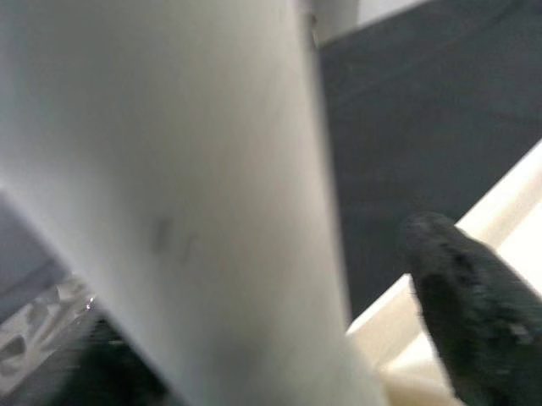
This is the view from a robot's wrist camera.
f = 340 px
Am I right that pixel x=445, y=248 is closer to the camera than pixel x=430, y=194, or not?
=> Yep.
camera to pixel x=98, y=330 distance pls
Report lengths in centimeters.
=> 6.6 centimeters.
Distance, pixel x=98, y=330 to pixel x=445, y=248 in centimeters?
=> 7.4 centimeters.
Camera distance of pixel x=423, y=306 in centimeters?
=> 7.9 centimeters.
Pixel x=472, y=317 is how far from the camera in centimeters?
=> 6.5 centimeters.
